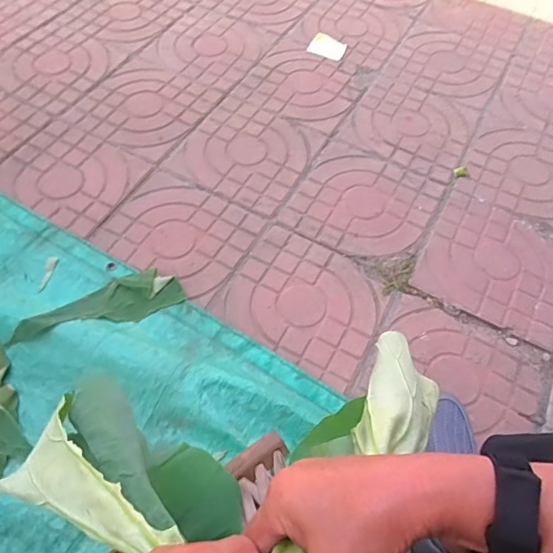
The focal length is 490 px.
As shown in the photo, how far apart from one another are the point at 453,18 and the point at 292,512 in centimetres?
158.2

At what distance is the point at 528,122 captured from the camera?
1253mm

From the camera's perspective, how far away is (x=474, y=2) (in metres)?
1.53

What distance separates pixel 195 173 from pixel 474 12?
105.3 centimetres

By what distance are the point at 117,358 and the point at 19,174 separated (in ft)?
1.77

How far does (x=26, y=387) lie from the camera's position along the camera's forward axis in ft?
2.72

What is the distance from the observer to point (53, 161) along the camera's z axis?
3.616ft

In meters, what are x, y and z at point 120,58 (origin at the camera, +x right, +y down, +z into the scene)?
(-0.414, -0.578, 1.292)

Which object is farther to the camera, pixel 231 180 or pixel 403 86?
pixel 403 86

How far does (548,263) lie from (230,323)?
666mm

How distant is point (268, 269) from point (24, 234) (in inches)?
19.74

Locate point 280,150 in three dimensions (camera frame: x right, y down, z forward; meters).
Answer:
(0.008, -0.298, 1.154)

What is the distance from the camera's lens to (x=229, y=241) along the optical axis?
3.333 feet

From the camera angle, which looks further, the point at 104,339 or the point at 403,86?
the point at 403,86

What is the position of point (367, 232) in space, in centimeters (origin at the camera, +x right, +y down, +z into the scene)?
(19.6, -9.3, 104.2)

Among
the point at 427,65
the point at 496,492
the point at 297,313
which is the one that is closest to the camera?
the point at 496,492

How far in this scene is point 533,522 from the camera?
0.872 ft

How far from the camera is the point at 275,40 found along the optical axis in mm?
1380

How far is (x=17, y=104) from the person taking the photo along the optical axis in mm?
1188

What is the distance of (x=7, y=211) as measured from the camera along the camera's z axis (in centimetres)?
101.5

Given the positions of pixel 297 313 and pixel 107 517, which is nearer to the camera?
pixel 107 517

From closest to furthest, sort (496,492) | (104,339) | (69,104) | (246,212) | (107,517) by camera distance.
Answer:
1. (496,492)
2. (107,517)
3. (104,339)
4. (246,212)
5. (69,104)

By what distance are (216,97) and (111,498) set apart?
107.5cm
